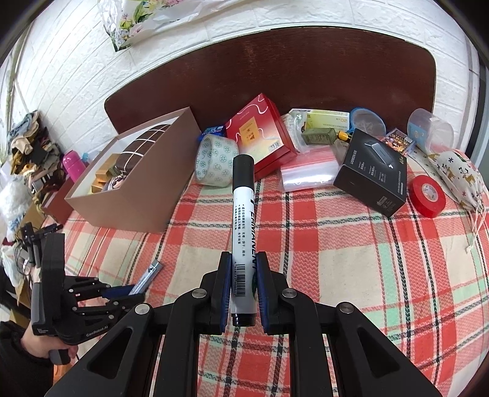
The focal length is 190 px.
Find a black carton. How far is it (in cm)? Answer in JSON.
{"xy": [372, 172], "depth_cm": 19.1}
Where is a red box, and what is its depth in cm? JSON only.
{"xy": [260, 137], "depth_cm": 27.5}
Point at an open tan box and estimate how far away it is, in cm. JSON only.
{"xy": [128, 198], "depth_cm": 23.6}
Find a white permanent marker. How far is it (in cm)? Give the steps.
Position in the image: (242, 229)
Opposite edges: (232, 240), (255, 240)
Size in pixels = 255 - 232 = 23 px
True size ~ 1.5 cm
Distance from the camera = focal length * true size / size in pixels = 190 * 1.5 / 23 = 12.4 cm
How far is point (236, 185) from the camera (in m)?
0.14
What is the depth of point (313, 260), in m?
0.21
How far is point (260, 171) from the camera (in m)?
0.29
